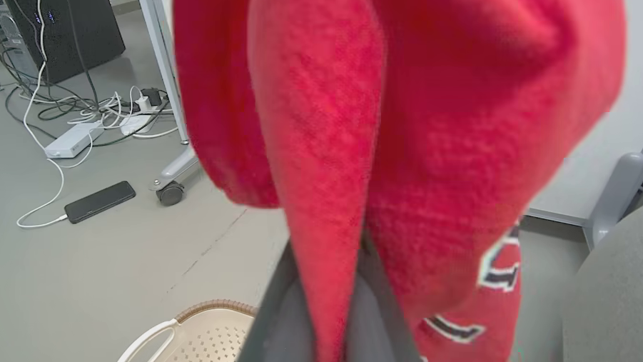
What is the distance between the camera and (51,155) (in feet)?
3.563

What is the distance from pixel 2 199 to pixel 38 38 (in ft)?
3.318

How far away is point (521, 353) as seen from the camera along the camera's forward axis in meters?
0.541

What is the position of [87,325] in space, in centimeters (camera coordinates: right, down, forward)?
(-42.5, 26.2, 62.6)

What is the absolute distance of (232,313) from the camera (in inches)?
18.43

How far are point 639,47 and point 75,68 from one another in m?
2.166

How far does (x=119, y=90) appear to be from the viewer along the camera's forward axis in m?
1.580

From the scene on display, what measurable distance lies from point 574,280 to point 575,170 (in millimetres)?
254

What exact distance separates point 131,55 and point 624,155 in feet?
7.392

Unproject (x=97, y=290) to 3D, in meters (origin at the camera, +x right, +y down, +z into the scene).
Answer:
(-0.444, 0.216, 0.686)

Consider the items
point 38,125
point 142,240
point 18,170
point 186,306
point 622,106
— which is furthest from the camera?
point 38,125

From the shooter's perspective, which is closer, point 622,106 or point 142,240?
point 622,106

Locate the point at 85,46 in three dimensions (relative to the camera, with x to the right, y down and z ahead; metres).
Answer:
(-1.244, -0.708, 1.834)

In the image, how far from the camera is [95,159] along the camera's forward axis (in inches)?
42.65

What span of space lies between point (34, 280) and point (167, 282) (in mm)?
289

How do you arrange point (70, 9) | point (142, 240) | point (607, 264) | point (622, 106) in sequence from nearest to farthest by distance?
point (607, 264) < point (622, 106) < point (142, 240) < point (70, 9)

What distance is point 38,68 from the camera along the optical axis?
1.576 m

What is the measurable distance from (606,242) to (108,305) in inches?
31.90

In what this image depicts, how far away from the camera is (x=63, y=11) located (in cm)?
165.2

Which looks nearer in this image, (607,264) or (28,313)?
(607,264)

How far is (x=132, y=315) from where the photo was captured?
2.087 feet

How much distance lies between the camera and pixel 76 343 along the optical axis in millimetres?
596
